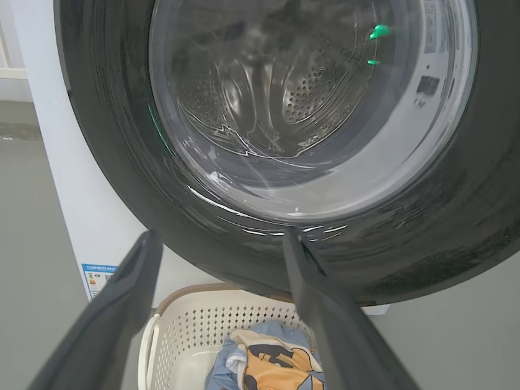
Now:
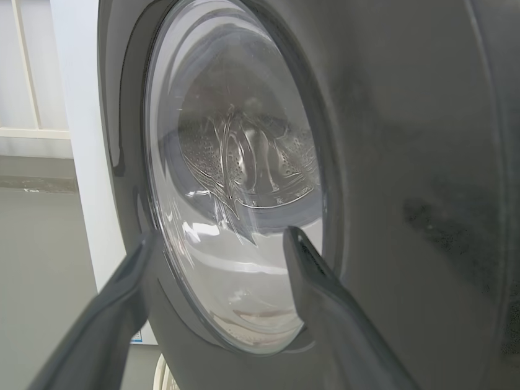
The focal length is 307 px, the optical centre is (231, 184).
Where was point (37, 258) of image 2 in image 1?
[11, 211]
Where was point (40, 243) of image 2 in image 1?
[14, 195]
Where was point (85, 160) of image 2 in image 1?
[45, 94]
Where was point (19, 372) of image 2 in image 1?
out of view
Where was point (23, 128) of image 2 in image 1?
out of view
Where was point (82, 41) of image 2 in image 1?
out of view
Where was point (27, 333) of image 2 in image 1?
[1, 292]
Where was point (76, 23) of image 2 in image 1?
out of view
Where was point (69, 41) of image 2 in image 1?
out of view
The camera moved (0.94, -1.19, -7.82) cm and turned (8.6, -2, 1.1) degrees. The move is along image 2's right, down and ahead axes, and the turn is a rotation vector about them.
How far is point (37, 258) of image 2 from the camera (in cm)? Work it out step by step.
Same point in image 1: (11, 211)
Lens distortion: small
With the camera's turn undone = (11, 211) rotated by (-8.6, 2, -1.1) degrees = (22, 261)
Parallax in x = 22 - 37 = -15 px
Pixels from centre = 22 - 231 = -209 px
Depth = (focal length * move right - pixels from centre * move ahead) / parallax = (307 * 0.94 - (-209) * (-7.82)) / (-15) = (288.58 - 1634.38) / (-15) = -1345.8 / (-15) = 89.7 cm
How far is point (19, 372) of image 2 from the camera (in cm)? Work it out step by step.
Same point in image 1: out of view, so can't triangulate
Depth ~ 56.7 cm
